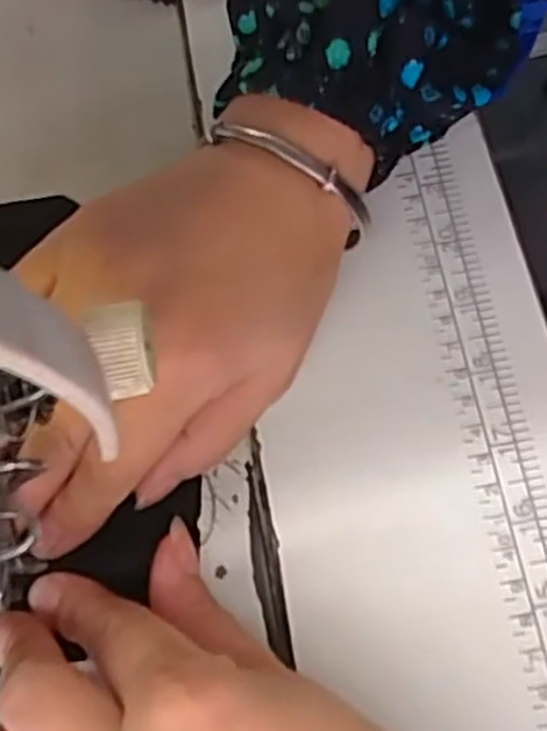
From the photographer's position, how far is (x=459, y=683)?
0.921ft

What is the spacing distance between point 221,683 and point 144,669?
0.069 feet

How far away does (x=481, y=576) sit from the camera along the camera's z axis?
0.943ft

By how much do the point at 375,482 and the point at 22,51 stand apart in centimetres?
22.2

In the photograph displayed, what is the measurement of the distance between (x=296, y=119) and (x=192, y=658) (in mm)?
158

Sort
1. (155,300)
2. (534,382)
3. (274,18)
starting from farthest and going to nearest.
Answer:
(534,382) → (274,18) → (155,300)

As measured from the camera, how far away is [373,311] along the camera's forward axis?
30.9cm

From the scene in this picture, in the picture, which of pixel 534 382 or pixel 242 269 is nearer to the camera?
pixel 242 269

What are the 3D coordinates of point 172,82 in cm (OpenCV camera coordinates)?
(-4.3, -12.0, 33.9)

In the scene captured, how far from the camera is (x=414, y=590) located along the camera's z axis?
0.288 m

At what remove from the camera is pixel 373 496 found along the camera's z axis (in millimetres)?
295

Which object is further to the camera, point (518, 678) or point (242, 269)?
point (518, 678)

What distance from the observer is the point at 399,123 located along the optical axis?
10.56 inches

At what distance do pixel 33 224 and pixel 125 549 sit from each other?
0.413 feet

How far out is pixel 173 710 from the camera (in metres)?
0.214

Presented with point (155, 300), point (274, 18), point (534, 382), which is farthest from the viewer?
point (534, 382)

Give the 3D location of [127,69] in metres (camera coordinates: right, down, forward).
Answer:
(-0.062, -0.125, 0.337)

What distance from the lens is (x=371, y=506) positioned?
294 mm

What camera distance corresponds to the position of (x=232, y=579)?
29.0 centimetres

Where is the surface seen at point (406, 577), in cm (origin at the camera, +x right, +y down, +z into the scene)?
(4.4, 6.7, 28.9)

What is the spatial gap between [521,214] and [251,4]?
0.905 feet
